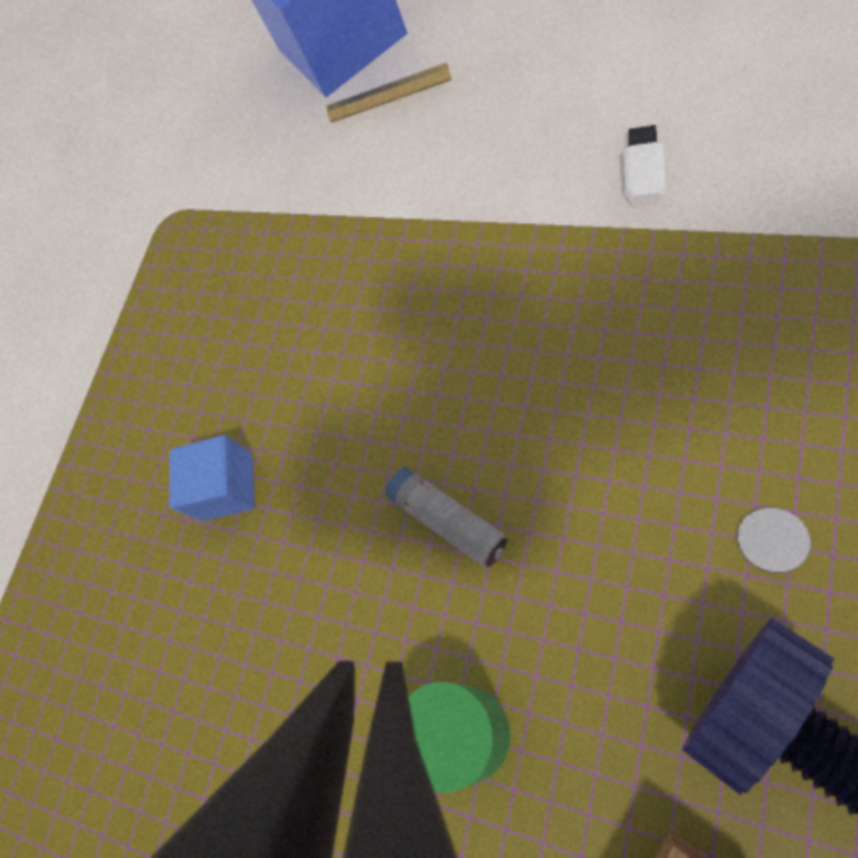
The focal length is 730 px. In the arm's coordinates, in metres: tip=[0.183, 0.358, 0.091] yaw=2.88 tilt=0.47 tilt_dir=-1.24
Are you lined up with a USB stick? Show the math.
USB stick: at (645, 165)
Where the gripper would land: (462, 697)
Error right in the picture ≈ 0.078 m
Error up in the picture ≈ 0.212 m
Picture right, in the arm's axes = (cos(yaw), sin(yaw)) = (cos(2.88), sin(2.88)) = (-0.966, 0.259)
Picture up, in the arm's axes = (-sin(yaw), cos(yaw)) = (-0.259, -0.966)
Move = error right × picture right + error up × picture up = 0.078 × (-0.966, 0.259) + 0.212 × (-0.259, -0.966) = (-0.130, -0.185) m
Goal = tip + move = (0.183, 0.358) + (-0.130, -0.185) = (0.053, 0.173) m
Distance to move = √((-0.130)² + (-0.185)²) = 0.226 m
Lined up (within 0.02 m)? 0.226 ≥ 0.02, so no
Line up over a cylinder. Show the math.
Cylinder: at (458, 734)
Where the gripper would land: (462, 697)
Error right in the picture ≈ -0.001 m
Error up in the picture ≈ -0.011 m
Picture right, in the arm's axes = (cos(yaw), sin(yaw)) = (cos(2.88), sin(2.88)) = (-0.966, 0.259)
Picture up, in the arm's axes = (-sin(yaw), cos(yaw)) = (-0.259, -0.966)
Move = error right × picture right + error up × picture up = -0.001 × (-0.966, 0.259) + (-0.011) × (-0.259, -0.966) = (0.004, 0.010) m
Goal = tip + move = (0.183, 0.358) + (0.004, 0.010) = (0.187, 0.368) m
Distance to move = √(0.004² + 0.010²) = 0.011 m
Lined up before the move (within 0.02 m)? 0.011 < 0.02, so yes
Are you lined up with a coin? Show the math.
Coin: at (774, 539)
Where the gripper would land: (462, 697)
Error right in the picture ≈ 0.102 m
Error up in the picture ≈ 0.051 m
Picture right, in the arm's axes = (cos(yaw), sin(yaw)) = (cos(2.88), sin(2.88)) = (-0.966, 0.259)
Picture up, in the arm's axes = (-sin(yaw), cos(yaw)) = (-0.259, -0.966)
Move = error right × picture right + error up × picture up = 0.102 × (-0.966, 0.259) + 0.051 × (-0.259, -0.966) = (-0.112, -0.023) m
Goal = tip + move = (0.183, 0.358) + (-0.112, -0.023) = (0.071, 0.335) m
Distance to move = √((-0.112)² + (-0.023)²) = 0.114 m
Lined up (within 0.02 m)? 0.114 ≥ 0.02, so no
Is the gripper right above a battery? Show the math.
Battery: at (445, 517)
Where the gripper would land: (462, 697)
Error right in the picture ≈ -0.010 m
Error up in the picture ≈ 0.064 m
Picture right, in the arm's axes = (cos(yaw), sin(yaw)) = (cos(2.88), sin(2.88)) = (-0.966, 0.259)
Picture up, in the arm's axes = (-sin(yaw), cos(yaw)) = (-0.259, -0.966)
Move = error right × picture right + error up × picture up = -0.010 × (-0.966, 0.259) + 0.064 × (-0.259, -0.966) = (-0.007, -0.064) m
Goal = tip + move = (0.183, 0.358) + (-0.007, -0.064) = (0.176, 0.294) m
Distance to move = √((-0.007)² + (-0.064)²) = 0.064 m
Lined up (within 0.02 m)? 0.064 ≥ 0.02, so no
